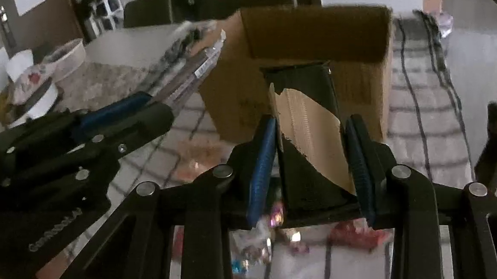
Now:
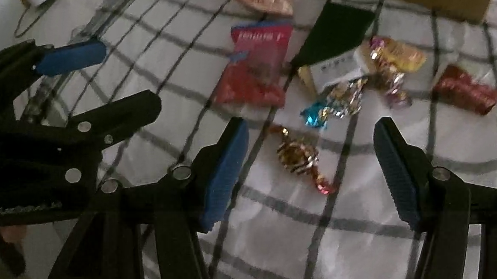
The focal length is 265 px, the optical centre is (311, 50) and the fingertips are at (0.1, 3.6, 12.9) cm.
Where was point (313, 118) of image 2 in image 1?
[238, 268]
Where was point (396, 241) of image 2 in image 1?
out of view
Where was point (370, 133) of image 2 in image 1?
[281, 274]
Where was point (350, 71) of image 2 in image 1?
[258, 236]
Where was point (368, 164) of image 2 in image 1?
out of view
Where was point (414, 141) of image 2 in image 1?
[314, 276]
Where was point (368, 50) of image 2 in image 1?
[269, 220]
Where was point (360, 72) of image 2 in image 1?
[265, 236]
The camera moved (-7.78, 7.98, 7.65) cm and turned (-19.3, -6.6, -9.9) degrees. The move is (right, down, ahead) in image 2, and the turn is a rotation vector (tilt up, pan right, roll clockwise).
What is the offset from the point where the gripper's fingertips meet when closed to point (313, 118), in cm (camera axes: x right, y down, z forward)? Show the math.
Match in image 1: (238, 268)
Lens distortion: too large to triangulate
Estimated depth ≈ 17.5 cm
Right of the camera = (x − centre x) × depth ÷ focal length = (313 − 311) × 17.5 ÷ 265 = 0.1 cm
Down from the camera = (y − centre y) × depth ÷ focal length = (118 − 50) × 17.5 ÷ 265 = 4.5 cm
From the fingertips = (right, down, depth) − fingertips = (0.1, 4.5, 17.5) − (0.1, 3.6, 12.9) = (0.0, 0.9, 4.6) cm
Between the fingers? no
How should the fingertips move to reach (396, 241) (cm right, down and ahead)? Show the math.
Match in image 1: out of view, so can't triangulate
Estimated depth ≈ 12.3 cm
Right of the camera ≈ 5.2 cm
Down from the camera ≈ 11.6 cm
From the fingertips = (right, down, depth) − fingertips = (5.2, 11.6, 12.3) − (0.1, 3.6, 12.9) = (5.1, 8.0, -0.6) cm
Between the fingers? no
